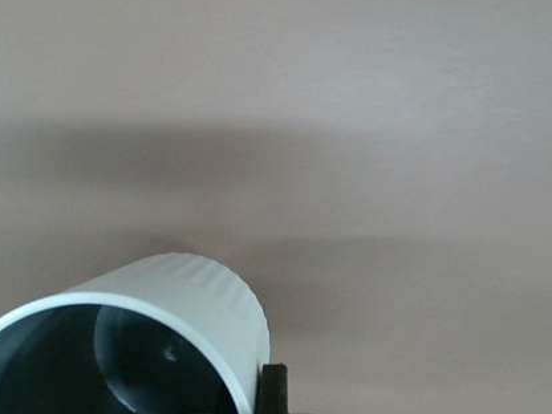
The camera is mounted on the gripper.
[request] What's the z-distance of the point at <413, 13> from the camera? Give it in millimeters. Answer in JSON.
[reply] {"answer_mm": 238}
[request] What's the z-distance of the point at <539, 325> from the camera? Give it in millimeters. Answer in JSON.
[reply] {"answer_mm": 260}
[request] What's the z-distance of the point at <166, 344> from the camera? Give it in millimeters. Answer in JSON.
[reply] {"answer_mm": 220}
[request] What's the z-distance of the point at <207, 88> from the camera? Give it in millimeters. Answer in JSON.
[reply] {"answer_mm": 246}
[request] What's the z-distance of the point at <365, 110> from the camera? Give it in millimeters. Answer in JSON.
[reply] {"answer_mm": 246}
[request] What's the z-distance of the point at <538, 389> from the camera? Give it in millimeters. Answer in JSON.
[reply] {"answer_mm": 266}
[request] Report the depth value at the point at <357, 299>. Give it in millimeters. Answer in JSON.
[reply] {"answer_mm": 261}
